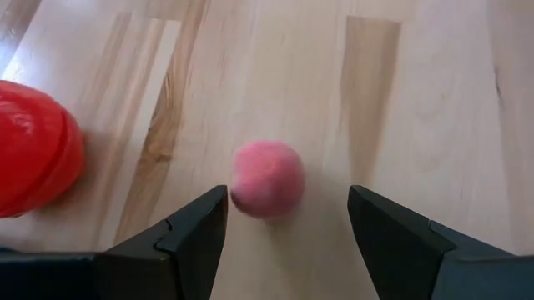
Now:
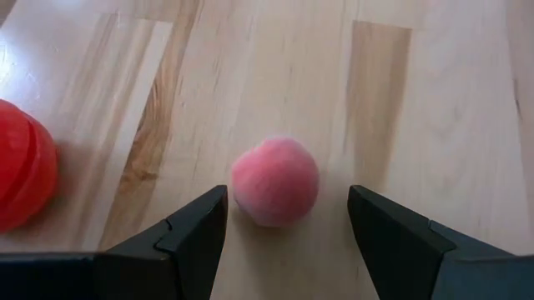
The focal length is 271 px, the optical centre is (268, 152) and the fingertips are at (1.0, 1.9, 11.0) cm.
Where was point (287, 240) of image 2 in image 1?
[284, 229]
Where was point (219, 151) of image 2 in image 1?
[226, 137]
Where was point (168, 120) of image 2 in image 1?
[180, 109]
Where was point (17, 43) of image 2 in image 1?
[44, 40]
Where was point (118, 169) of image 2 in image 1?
[136, 153]
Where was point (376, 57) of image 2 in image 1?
[368, 50]
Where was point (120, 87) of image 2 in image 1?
[136, 79]
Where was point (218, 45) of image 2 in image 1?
[223, 41]
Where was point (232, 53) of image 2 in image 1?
[236, 49]
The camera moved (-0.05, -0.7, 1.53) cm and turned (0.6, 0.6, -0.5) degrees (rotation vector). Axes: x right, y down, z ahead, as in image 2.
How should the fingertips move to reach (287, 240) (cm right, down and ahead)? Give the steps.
Same point in image 1: (284, 229)
Lens distortion: small
With the camera's turn undone = (284, 229) rotated by (-0.6, -0.6, 0.5) degrees = (281, 232)
Shift in y = 232 - 240 = -8 px, too small to triangulate
Depth ~ 12.5 cm
Right of the camera = (x - centre x) * depth / focal length = (287 - 268) * 12.5 / 271 = 0.9 cm
Down from the camera = (y - centre y) * depth / focal length = (240 - 152) * 12.5 / 271 = 4.1 cm
From the fingertips = (right, down, depth) - fingertips = (0.9, 4.1, 12.5) - (1.0, 1.9, 11.0) = (-0.1, 2.2, 1.5) cm
If I closed now, would that point be between the fingertips? no
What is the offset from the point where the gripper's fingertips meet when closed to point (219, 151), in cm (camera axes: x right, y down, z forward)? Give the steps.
Same point in image 1: (226, 137)
Lens distortion: small
With the camera's turn undone = (226, 137) rotated by (-0.6, -0.6, 0.5) degrees = (223, 139)
Shift in y = 139 - 151 = -12 px
Pixels from centre = 139 - 152 = -13 px
Depth = (focal length * move down - pixels from centre * move ahead) / shift = (271 * (-0.7) - (-13) * 1.53) / (-12) = (-189.7 - (-19.89)) / (-12) = -169.81 / (-12) = 14.2 cm
Right of the camera = (x - centre x) * depth / focal length = (219 - 268) * 14.2 / 271 = -2.6 cm
Down from the camera = (y - centre y) * depth / focal length = (151 - 152) * 14.2 / 271 = -0.1 cm
From the fingertips = (right, down, depth) - fingertips = (-2.6, -0.1, 14.2) - (1.0, 1.9, 11.0) = (-3.6, -2.0, 3.2) cm
If I closed now, would that point be between the fingertips? no
